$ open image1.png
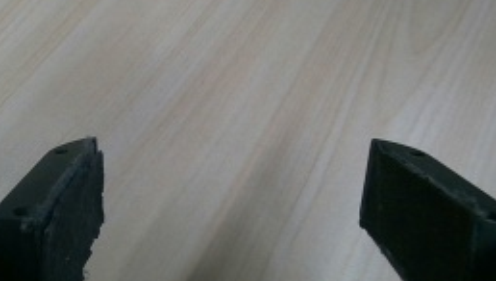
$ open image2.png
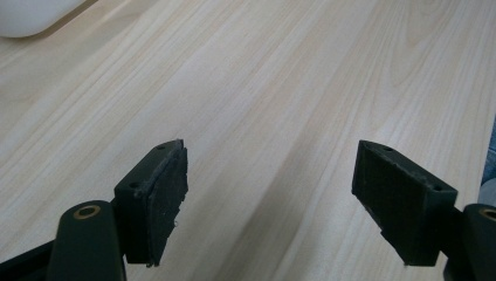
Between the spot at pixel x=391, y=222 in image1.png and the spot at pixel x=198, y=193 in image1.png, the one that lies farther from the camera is the spot at pixel x=198, y=193 in image1.png.
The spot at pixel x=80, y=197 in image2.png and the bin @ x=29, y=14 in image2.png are 113 mm apart.
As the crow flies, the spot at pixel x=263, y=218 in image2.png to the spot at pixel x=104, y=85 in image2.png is 117 mm.
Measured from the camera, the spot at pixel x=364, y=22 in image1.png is 185 mm away.
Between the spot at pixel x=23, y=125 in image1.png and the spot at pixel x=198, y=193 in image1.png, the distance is 65 mm.
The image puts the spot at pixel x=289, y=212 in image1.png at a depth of 146 mm.
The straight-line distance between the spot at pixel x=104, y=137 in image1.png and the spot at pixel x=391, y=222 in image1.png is 95 mm.
